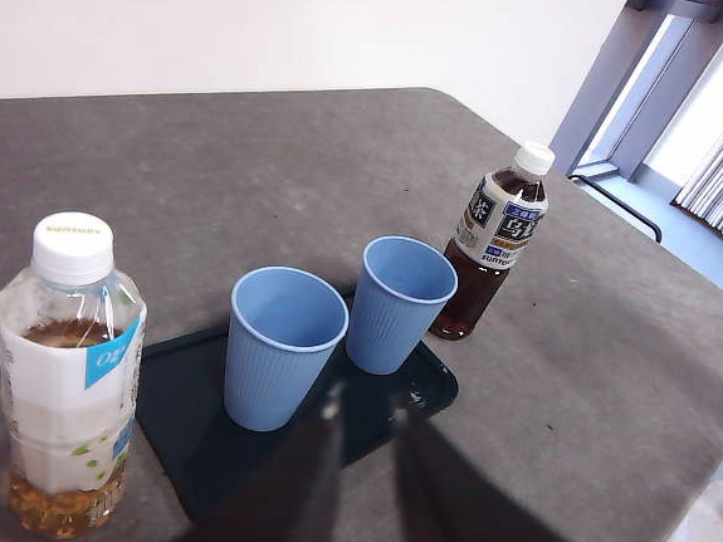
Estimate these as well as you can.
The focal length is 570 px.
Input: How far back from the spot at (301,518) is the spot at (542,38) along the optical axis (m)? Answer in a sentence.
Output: With the spot at (301,518) set to zero depth, the spot at (542,38) sits at 1.285 m.
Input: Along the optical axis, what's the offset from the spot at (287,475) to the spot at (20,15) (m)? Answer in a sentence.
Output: The spot at (20,15) is farther from the camera than the spot at (287,475) by 0.545 m.
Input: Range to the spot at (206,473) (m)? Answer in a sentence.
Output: The distance between the lens and the spot at (206,473) is 0.402 m.
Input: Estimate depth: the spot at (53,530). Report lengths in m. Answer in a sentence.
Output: The depth at the spot at (53,530) is 0.339 m.
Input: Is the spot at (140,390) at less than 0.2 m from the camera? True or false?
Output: False.
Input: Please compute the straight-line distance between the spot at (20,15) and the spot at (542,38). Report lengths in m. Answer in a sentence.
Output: Measured in 3D, the distance from the spot at (20,15) to the spot at (542,38) is 1.122 m.
